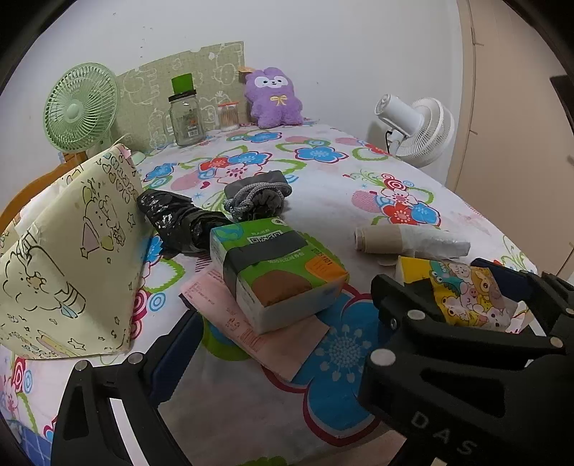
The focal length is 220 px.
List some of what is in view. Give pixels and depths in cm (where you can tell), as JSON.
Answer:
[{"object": "cream patterned bag", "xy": [68, 258]}, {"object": "crumpled black plastic bag", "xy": [172, 218], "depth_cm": 16.3}, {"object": "small swab pot", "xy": [228, 116], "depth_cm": 49.7}, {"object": "glass jar", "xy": [187, 114]}, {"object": "grey drawstring pouch", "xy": [258, 195], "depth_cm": 15.9}, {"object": "purple plush", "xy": [274, 96], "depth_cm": 46.0}]

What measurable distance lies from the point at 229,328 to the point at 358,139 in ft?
1.37

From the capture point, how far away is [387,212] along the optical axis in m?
0.20

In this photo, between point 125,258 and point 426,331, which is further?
point 125,258

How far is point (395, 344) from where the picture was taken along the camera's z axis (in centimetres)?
6.1

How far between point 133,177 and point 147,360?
17.3cm

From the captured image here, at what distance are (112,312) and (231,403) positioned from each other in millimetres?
87

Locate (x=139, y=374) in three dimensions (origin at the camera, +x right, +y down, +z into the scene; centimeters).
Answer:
(-5.6, 4.6, 5.8)

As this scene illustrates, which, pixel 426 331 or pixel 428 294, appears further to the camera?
pixel 428 294

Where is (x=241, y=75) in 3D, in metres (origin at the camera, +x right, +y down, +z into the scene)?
(-0.141, -0.516, 0.488)

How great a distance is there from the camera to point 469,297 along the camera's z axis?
9.3cm

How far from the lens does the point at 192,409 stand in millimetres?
84

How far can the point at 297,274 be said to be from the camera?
0.11 meters

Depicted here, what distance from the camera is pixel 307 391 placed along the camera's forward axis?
91 mm

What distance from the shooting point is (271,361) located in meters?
0.10

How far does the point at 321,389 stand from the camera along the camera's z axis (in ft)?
0.30

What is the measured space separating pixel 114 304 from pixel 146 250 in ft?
0.27

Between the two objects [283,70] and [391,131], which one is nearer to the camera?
[283,70]
